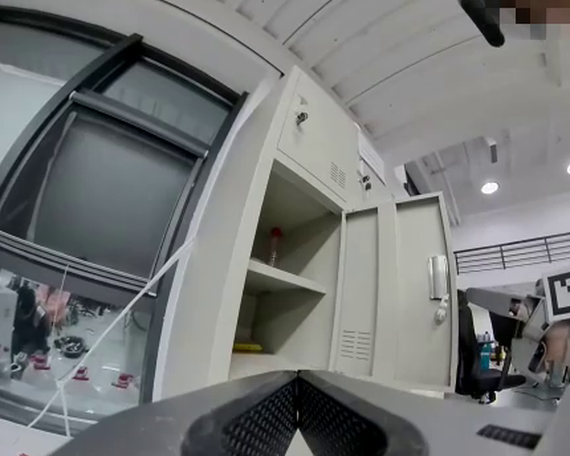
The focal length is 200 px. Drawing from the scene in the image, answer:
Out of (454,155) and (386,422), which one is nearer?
(386,422)

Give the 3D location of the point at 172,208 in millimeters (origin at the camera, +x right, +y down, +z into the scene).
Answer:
(-607, -119, 1032)

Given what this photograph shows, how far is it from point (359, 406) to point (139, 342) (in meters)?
1.074

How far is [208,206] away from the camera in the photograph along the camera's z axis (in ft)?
2.234

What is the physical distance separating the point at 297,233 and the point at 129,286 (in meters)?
0.735

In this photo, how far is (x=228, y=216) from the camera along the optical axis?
16.04 inches

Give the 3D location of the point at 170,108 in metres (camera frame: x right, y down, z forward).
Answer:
(-0.796, -0.865, 1.248)

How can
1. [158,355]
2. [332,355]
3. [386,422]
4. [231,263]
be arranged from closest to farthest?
[386,422] → [231,263] → [332,355] → [158,355]

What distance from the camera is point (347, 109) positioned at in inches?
68.20

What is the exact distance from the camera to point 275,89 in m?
0.659

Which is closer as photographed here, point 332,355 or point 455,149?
point 332,355

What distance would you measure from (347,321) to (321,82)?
73.15 inches

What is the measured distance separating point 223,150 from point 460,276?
693.2 cm

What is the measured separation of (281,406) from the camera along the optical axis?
71 millimetres

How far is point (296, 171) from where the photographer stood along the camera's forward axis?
1.518ft

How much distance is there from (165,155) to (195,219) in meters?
0.505

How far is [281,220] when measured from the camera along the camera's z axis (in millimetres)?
700

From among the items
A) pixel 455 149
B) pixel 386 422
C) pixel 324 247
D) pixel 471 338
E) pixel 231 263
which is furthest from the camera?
pixel 455 149

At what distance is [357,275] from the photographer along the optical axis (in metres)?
0.448

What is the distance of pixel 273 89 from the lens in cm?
68.1

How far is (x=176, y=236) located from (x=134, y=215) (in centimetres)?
28.4

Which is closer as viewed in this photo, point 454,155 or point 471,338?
point 471,338

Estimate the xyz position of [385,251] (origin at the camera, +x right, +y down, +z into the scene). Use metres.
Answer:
(0.229, 0.048, 0.424)
